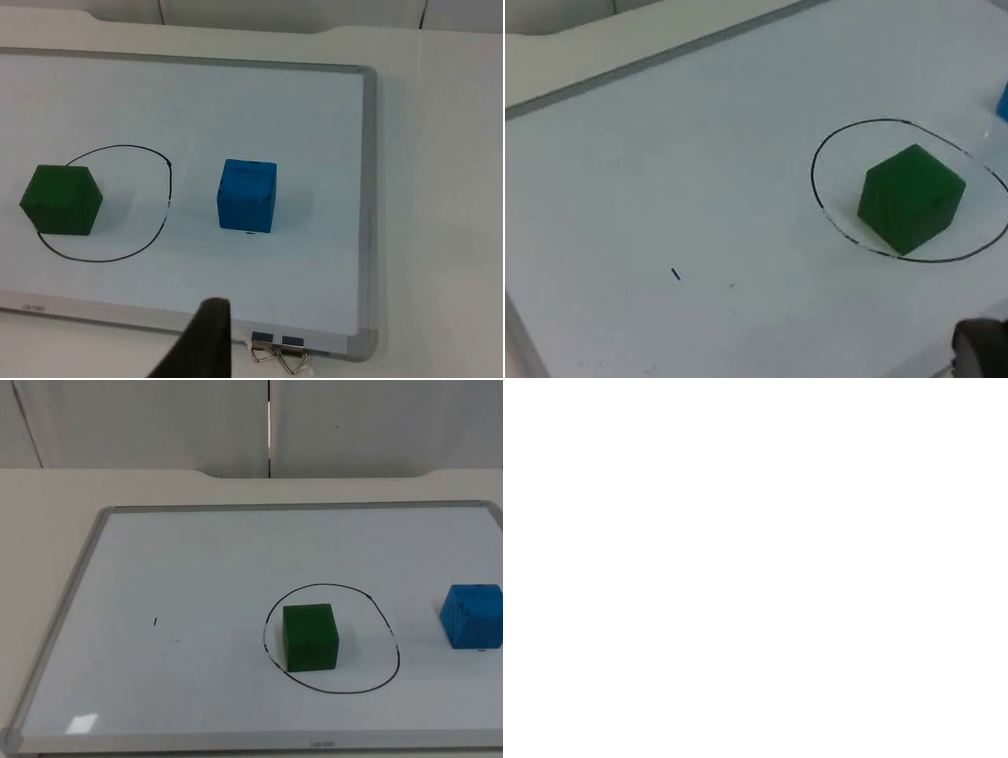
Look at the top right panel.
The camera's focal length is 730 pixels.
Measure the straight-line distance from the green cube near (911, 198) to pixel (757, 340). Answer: 14.2 centimeters
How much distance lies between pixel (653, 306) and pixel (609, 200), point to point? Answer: 10.8 centimeters
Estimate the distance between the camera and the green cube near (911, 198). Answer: 50.9 centimeters
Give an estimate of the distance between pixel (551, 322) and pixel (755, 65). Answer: 32.5 centimeters
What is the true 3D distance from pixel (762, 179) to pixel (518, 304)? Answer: 20.9 centimeters
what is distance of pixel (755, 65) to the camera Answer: 69.7 centimeters
